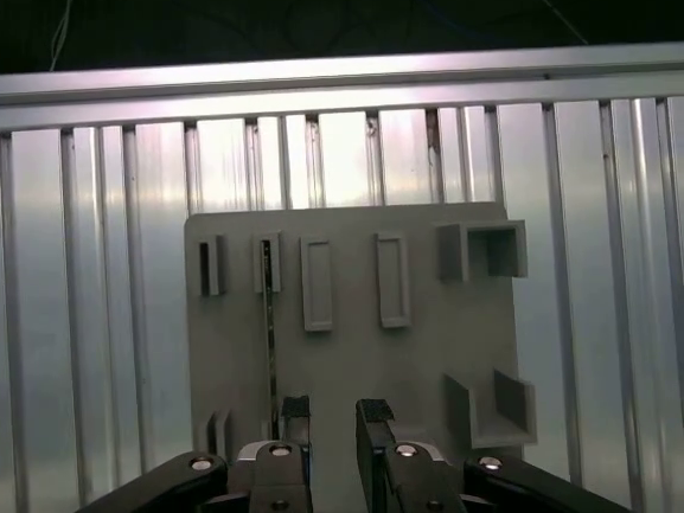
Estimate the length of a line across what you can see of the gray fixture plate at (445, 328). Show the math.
Real span ≈ 20.5 cm
Opposite edges: (191, 367), (514, 352)
Span in the image = √((514 − 191)² + (367 − 352)²) = 323 px
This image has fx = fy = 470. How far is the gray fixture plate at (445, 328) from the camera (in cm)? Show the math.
Depth = focal length × real span ÷ span in the image = 470 × 20.5 ÷ 323 = 29.8 cm
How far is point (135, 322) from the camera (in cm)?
30.1
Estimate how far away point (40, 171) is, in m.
0.303
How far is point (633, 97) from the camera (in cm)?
31.4
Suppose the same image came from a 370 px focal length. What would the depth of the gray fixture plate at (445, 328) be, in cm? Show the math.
Depth = focal length × real span ÷ span in the image = 370 × 20.5 ÷ 323 = 23.5 cm
